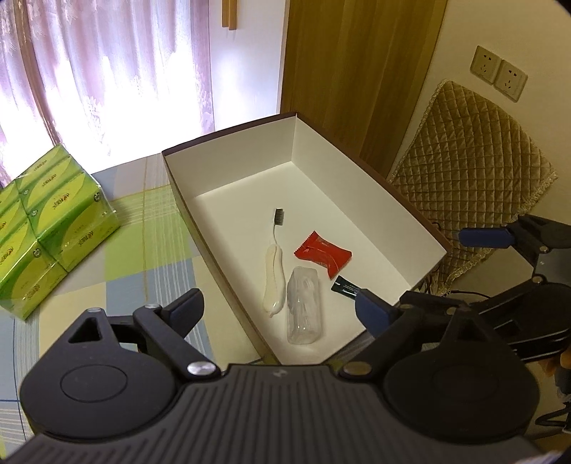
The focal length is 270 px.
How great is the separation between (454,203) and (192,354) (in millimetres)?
779

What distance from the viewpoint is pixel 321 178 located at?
0.458m

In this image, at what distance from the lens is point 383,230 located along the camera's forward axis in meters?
0.373

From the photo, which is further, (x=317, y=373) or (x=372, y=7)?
(x=372, y=7)

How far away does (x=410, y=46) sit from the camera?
53.9 centimetres

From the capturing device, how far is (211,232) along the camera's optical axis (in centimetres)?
39.9

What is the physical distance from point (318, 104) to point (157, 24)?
90.9 cm

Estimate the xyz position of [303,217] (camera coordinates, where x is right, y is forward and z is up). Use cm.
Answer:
(3.6, 43.2, 1.7)

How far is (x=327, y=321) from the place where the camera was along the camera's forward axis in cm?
32.8

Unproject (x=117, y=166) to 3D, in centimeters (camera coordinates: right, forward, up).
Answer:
(-35.1, 48.4, 13.1)

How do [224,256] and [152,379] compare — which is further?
[224,256]

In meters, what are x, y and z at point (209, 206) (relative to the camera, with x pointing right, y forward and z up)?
(-0.119, 0.430, 0.036)

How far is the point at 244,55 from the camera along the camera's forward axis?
65.8 cm

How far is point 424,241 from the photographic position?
30.6cm

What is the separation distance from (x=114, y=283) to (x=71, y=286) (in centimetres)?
8.5

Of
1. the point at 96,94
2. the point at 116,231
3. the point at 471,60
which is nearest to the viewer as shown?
the point at 116,231

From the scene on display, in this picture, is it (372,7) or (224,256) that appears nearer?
(224,256)

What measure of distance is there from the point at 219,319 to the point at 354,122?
62.4 cm

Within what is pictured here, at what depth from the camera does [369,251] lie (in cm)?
39.9

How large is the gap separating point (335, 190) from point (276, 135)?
14.0 cm

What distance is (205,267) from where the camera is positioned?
0.365 meters

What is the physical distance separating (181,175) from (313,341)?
0.306 metres

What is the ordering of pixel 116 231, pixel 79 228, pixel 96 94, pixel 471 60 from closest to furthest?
pixel 79 228, pixel 116 231, pixel 471 60, pixel 96 94
